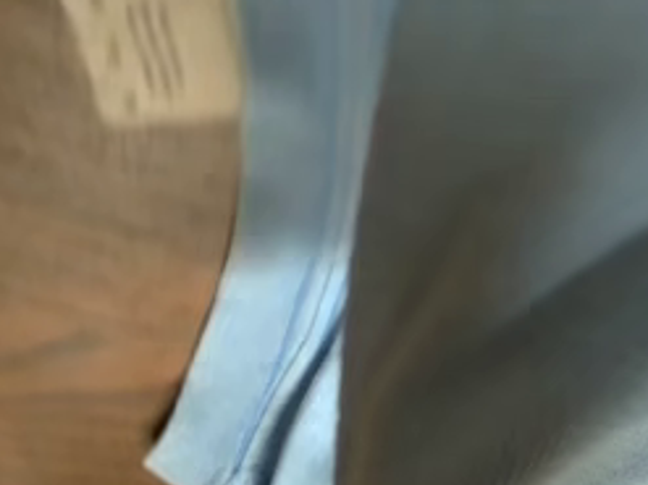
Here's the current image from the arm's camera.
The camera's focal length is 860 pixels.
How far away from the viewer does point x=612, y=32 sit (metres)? The depth is 0.125 metres.
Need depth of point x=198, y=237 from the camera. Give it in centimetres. That's 15.4 centimetres.
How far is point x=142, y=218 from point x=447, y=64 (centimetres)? Just about 5.9 centimetres.
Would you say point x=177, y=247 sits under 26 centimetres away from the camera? yes
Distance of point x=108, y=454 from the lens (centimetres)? Somewhere near 20.2 centimetres.
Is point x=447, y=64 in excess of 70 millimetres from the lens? yes
